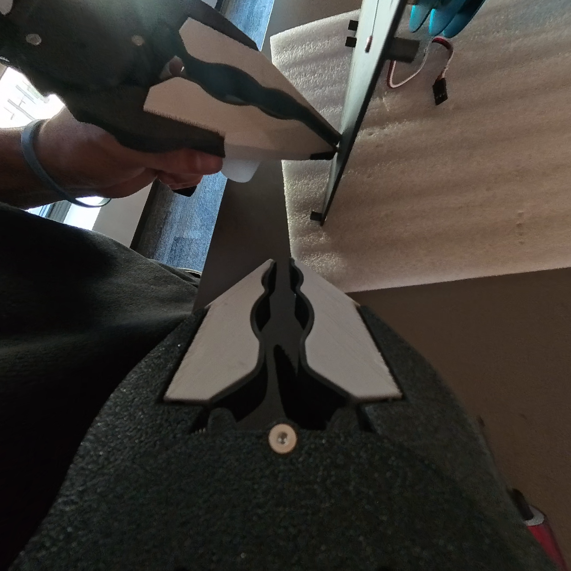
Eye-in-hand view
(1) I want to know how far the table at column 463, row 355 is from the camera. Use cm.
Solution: 13.7cm
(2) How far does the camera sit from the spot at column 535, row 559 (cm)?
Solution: 4.0cm
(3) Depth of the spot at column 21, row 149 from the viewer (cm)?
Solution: 16.8cm
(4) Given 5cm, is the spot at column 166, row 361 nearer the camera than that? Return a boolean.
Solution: false
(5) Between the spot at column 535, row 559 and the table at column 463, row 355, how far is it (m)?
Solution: 0.115m
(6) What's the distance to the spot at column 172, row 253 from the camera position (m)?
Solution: 1.559m
